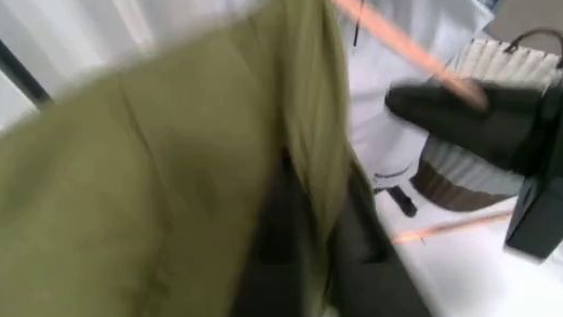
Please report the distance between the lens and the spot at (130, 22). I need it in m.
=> About 1.117m.
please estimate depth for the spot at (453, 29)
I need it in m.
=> Roughly 0.473m.
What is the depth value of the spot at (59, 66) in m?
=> 1.134m from the camera.
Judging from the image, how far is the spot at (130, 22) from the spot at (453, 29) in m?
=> The distance is about 0.997m.
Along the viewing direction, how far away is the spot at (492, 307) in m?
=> Approximately 1.068m.
